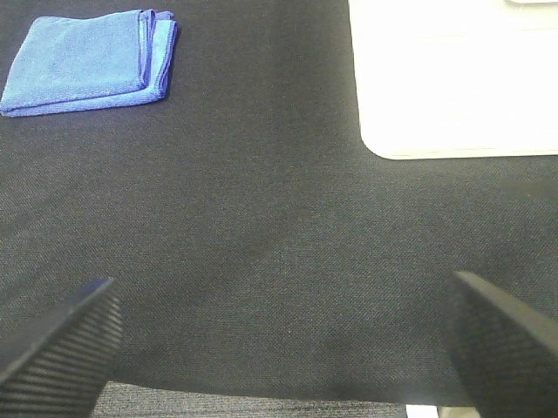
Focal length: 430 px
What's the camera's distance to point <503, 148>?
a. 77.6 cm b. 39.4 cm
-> b
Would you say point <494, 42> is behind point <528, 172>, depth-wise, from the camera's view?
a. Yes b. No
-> a
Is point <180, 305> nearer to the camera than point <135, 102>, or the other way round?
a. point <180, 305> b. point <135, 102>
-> a
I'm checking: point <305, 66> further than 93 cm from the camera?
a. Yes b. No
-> b
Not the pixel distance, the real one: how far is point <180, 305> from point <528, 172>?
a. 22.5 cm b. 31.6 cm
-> b
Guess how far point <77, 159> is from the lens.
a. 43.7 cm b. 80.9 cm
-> a
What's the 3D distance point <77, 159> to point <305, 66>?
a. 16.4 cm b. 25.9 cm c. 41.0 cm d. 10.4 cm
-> b
